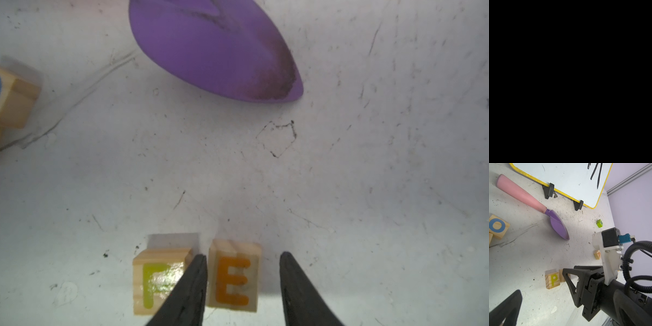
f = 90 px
Prompt: how far left-right is the block at pixel <597, 254> relative to the hand
Response: Right by 12.3 cm

Prompt: What's the end-effector-frame vertical offset between the gripper's line and the whiteboard at pixel <567, 177>?
Response: Up by 13.0 cm

Prompt: Tool tip moves 40 cm along its heading. Still short of the whiteboard at pixel <567, 177> afterwards?
Response: No

Prompt: How far to the side of the end effector does the whiteboard at pixel <567, 177> lie?
Response: Left by 0.3 cm

